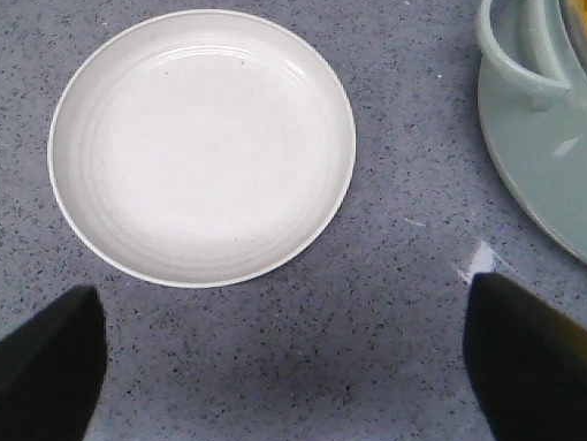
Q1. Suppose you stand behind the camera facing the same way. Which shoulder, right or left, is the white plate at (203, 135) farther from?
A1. right

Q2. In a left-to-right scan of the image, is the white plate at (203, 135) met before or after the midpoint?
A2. before

